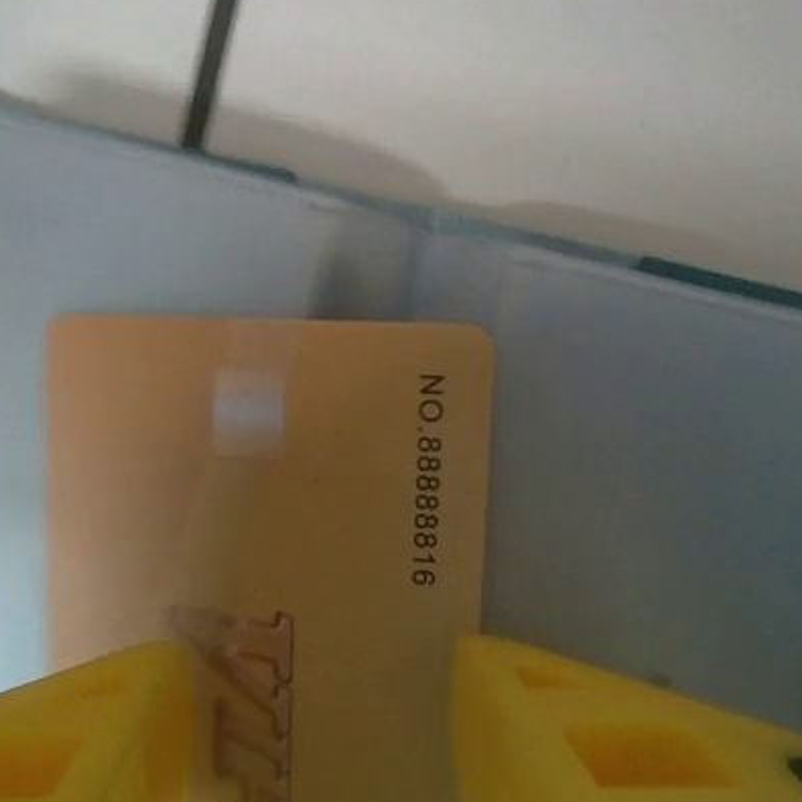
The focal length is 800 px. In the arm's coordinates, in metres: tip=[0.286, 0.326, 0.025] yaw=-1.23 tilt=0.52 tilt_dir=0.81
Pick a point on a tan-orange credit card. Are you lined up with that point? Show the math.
Tan-orange credit card: at (269, 484)
Where the gripper would land: (324, 675)
Offset right in the image ≈ -0.007 m
Offset up in the image ≈ 0.023 m
Image right, in the arm's axes = (cos(yaw), sin(yaw)) = (cos(-1.23), sin(-1.23)) = (0.334, -0.942)
Image up, in the arm's axes = (-sin(yaw), cos(yaw)) = (0.942, 0.334)
Move = offset right × image right + offset up × image up = -0.007 × (0.334, -0.942) + 0.023 × (0.942, 0.334) = (0.019, 0.014) m
New position = tip + move = (0.286, 0.326) + (0.019, 0.014) = (0.305, 0.340) m
Length of the move = √(0.019² + 0.014²) = 0.024 m
Lined up (within 0.02 m)? 0.024 ≥ 0.02, so no
